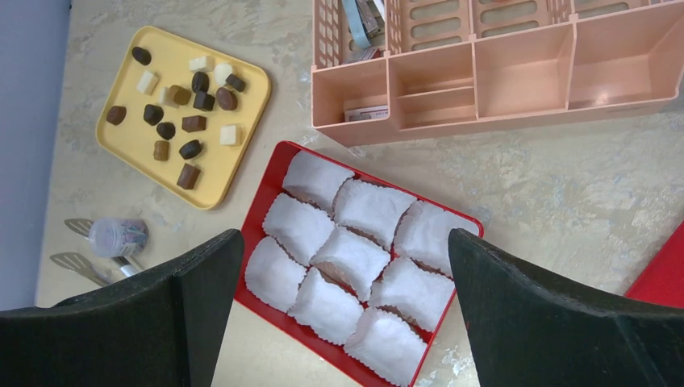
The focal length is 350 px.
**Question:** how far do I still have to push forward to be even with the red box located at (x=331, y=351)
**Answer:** ~3.1 cm

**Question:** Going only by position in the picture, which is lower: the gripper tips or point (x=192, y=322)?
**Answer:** point (x=192, y=322)

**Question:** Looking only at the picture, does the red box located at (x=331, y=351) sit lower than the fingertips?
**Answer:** yes

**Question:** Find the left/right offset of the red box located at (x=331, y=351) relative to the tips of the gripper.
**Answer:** left: 1.8 cm

